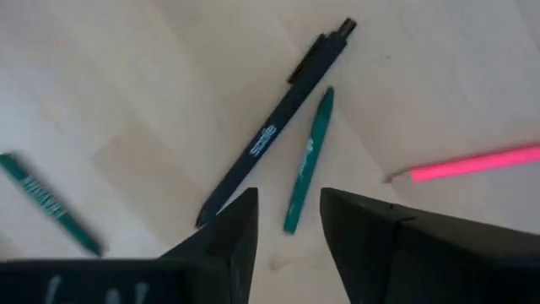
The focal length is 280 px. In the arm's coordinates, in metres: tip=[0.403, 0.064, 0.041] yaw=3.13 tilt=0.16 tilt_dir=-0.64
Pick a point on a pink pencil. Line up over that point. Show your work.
Pink pencil: at (472, 165)
Going straight down, the gripper lands at: (298, 158)
Error right in the image ≈ 0.099 m
Error up in the image ≈ -0.001 m
Image right, in the arm's axes = (cos(yaw), sin(yaw)) = (cos(3.13), sin(3.13)) = (-1.000, 0.012)
Image up, in the arm's axes = (-sin(yaw), cos(yaw)) = (-0.012, -1.000)
Move = error right · image right + error up · image up = 0.099 · (-1.000, 0.012) + (-0.001) · (-0.012, -1.000) = (-0.099, 0.002) m
Target = tip + move = (0.403, 0.064) + (-0.099, 0.002) = (0.304, 0.066) m
Distance to move = √((-0.099)² + 0.002²) = 0.099 m
Lined up already (within 0.02 m)? 0.099 ≥ 0.02, so no
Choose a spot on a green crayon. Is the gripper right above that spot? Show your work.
Green crayon: at (307, 160)
Going straight down, the gripper lands at: (298, 158)
Error right in the image ≈ 0.006 m
Error up in the image ≈ -0.001 m
Image right, in the arm's axes = (cos(yaw), sin(yaw)) = (cos(3.13), sin(3.13)) = (-1.000, 0.012)
Image up, in the arm's axes = (-sin(yaw), cos(yaw)) = (-0.012, -1.000)
Move = error right · image right + error up · image up = 0.006 · (-1.000, 0.012) + (-0.001) · (-0.012, -1.000) = (-0.006, 0.001) m
Target = tip + move = (0.403, 0.064) + (-0.006, 0.001) = (0.397, 0.065) m
Distance to move = √((-0.006)² + 0.001²) = 0.006 m
Lined up (within 0.02 m)? 0.006 < 0.02, so yes
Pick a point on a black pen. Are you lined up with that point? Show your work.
Black pen: at (274, 135)
Going straight down, the gripper lands at: (298, 158)
Error right in the image ≈ -0.013 m
Error up in the image ≈ 0.014 m
Image right, in the arm's axes = (cos(yaw), sin(yaw)) = (cos(3.13), sin(3.13)) = (-1.000, 0.012)
Image up, in the arm's axes = (-sin(yaw), cos(yaw)) = (-0.012, -1.000)
Move = error right · image right + error up · image up = -0.013 · (-1.000, 0.012) + 0.014 · (-0.012, -1.000) = (0.013, -0.014) m
Target = tip + move = (0.403, 0.064) + (0.013, -0.014) = (0.416, 0.050) m
Distance to move = √(0.013² + (-0.014)²) = 0.019 m
Lined up (within 0.02 m)? 0.019 < 0.02, so yes
